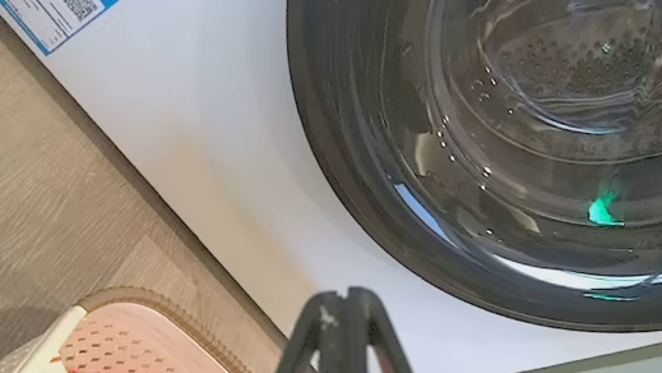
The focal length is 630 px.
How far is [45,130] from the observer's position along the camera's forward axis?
612 millimetres

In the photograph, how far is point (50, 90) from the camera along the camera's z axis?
633 millimetres

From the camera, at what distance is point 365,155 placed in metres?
0.514

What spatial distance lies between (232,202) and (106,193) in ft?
0.420

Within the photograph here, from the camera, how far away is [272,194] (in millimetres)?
612

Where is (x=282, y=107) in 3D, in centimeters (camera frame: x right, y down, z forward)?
(-4.1, -6.7, 54.7)

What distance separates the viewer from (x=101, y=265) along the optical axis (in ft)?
1.990

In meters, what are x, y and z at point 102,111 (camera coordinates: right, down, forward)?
(-0.217, -0.070, 0.614)

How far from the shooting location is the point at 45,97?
0.625m

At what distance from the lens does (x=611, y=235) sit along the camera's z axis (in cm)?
51.5

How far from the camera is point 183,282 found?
0.681 m

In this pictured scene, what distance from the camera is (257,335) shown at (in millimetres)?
744

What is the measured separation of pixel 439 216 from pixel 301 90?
157mm

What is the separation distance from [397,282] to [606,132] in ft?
0.815

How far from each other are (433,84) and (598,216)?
0.594 feet

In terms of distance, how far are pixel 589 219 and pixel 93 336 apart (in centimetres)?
41.2

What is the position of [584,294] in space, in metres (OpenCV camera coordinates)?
(0.222, 0.094, 0.533)
